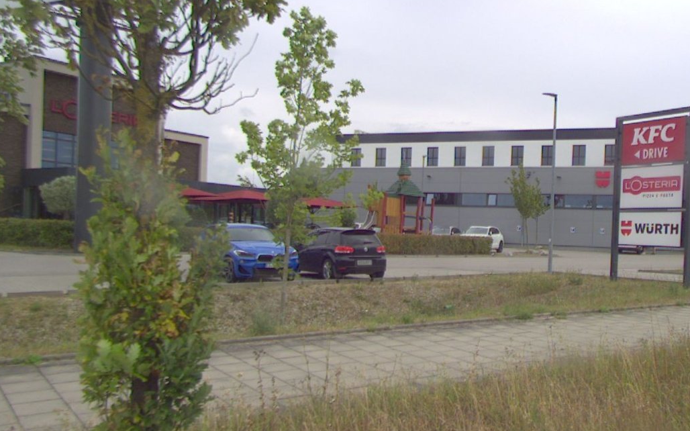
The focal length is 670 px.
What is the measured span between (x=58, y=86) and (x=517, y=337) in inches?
1452

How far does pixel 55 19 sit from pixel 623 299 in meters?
11.8

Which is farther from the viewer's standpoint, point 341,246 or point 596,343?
point 341,246

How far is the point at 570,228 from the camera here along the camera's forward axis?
5410 centimetres

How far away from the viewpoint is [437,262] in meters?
27.9

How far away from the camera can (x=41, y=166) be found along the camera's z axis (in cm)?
3852

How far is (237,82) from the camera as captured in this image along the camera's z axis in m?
3.59

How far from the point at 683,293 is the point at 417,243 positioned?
68.8 ft

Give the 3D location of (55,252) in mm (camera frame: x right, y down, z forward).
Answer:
(-10847, 1394, 27077)

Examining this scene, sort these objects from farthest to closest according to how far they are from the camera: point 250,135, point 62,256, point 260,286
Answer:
point 62,256 > point 260,286 > point 250,135

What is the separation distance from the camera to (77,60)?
128 inches

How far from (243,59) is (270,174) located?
9757 mm

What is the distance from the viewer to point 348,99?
13504mm

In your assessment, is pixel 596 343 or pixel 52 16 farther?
pixel 596 343

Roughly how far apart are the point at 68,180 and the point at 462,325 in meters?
26.3

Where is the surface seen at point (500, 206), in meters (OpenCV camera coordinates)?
(13.70, -0.76, 57.24)

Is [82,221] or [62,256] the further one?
[82,221]

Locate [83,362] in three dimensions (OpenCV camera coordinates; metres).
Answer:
(-2.50, 1.38, 6.85)

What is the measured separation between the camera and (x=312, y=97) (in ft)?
47.5

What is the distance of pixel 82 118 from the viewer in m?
28.1

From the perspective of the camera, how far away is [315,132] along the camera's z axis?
13.5m

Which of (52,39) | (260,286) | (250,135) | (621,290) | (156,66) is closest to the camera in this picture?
(52,39)

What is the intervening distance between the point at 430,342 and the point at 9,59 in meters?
7.37
